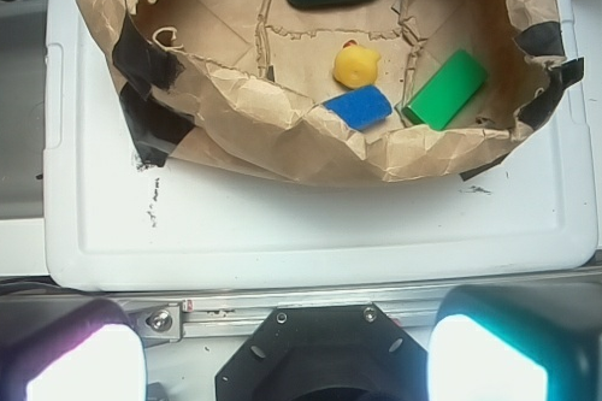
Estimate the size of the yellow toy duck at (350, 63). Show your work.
True size ≈ 3.3 cm
Edge pixels: (335, 57), (377, 76)
Size in pixels = √((377 - 335)² + (76 - 57)²) = 46 px
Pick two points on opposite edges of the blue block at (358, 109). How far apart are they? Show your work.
True size ≈ 2.7 cm
Edge pixels: (351, 92), (366, 126)
Size in pixels = √((366 - 351)² + (126 - 92)²) = 37 px
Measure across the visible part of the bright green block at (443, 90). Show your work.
True size ≈ 3.0 cm
Edge pixels: (431, 79), (462, 108)
Size in pixels = √((462 - 431)² + (108 - 79)²) = 42 px
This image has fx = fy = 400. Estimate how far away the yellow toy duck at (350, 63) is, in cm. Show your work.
Depth = focal length × true size / size in pixels = 400 × 3.3 / 46 = 28.7 cm
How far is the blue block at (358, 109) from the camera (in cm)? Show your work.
Depth = focal length × true size / size in pixels = 400 × 2.7 / 37 = 29.2 cm
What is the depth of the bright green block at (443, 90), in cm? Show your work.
Depth = focal length × true size / size in pixels = 400 × 3.0 / 42 = 28.6 cm
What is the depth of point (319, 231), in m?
0.299
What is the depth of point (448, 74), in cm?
28.3
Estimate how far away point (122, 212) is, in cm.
30.2
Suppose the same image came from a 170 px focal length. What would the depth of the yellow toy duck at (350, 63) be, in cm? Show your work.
Depth = focal length × true size / size in pixels = 170 × 3.3 / 46 = 12.2 cm
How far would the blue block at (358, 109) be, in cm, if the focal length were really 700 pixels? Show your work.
Depth = focal length × true size / size in pixels = 700 × 2.7 / 37 = 51.1 cm
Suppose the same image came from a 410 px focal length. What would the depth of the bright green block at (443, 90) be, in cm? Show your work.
Depth = focal length × true size / size in pixels = 410 × 3.0 / 42 = 29.3 cm
